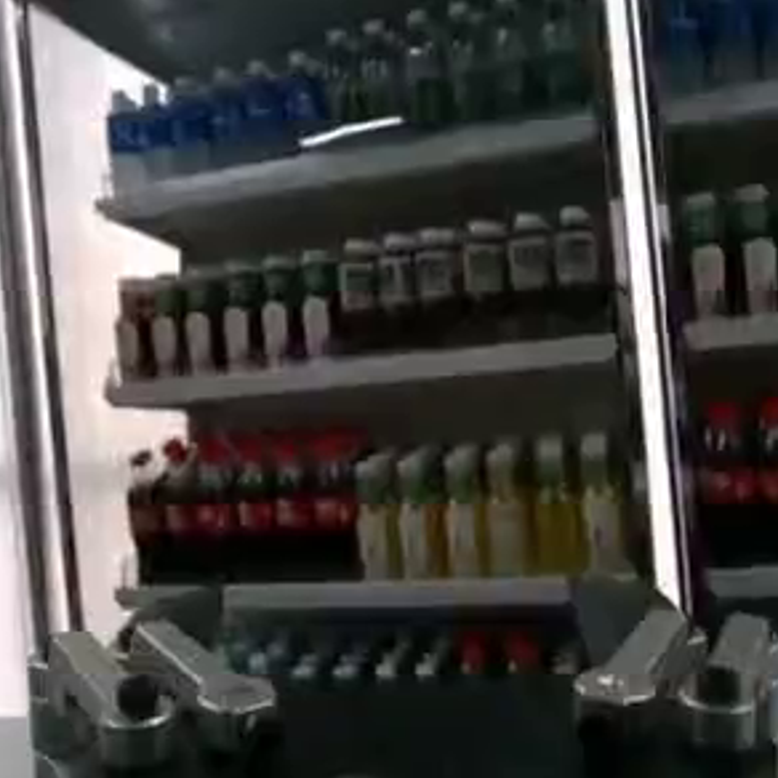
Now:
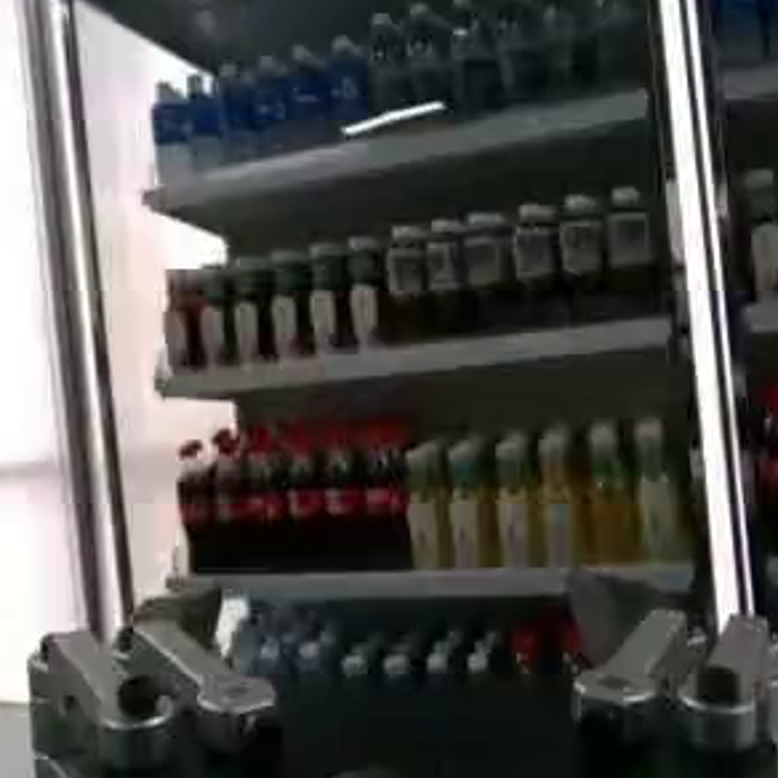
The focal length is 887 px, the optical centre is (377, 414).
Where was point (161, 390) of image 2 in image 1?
[111, 398]
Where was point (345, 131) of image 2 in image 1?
[301, 143]
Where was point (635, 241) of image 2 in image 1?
[581, 259]
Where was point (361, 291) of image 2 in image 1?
[313, 303]
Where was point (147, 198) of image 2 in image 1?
[100, 206]
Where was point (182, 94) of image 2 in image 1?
[137, 104]
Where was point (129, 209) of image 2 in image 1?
[81, 217]
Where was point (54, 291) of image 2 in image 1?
[4, 298]
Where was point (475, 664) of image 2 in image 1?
[423, 674]
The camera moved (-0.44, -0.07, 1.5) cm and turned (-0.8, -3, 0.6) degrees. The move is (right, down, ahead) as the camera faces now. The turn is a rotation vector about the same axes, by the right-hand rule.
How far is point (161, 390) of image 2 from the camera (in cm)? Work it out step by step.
Match in image 1: (111, 398)
Lens distortion: small
Corrected for the turn = (111, 398) rotated by (0.8, 3, -0.6) degrees = (161, 388)
Shift in y = 388 - 390 = -2 px, too small to triangulate
Depth: about 162.0 cm
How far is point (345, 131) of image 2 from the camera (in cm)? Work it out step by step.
Match in image 1: (301, 143)
Lens distortion: small
Corrected for the turn = (301, 143) rotated by (0.8, 3, -0.6) degrees = (344, 131)
Shift in x = 344 - 345 = -1 px, too small to triangulate
Depth: about 152.2 cm
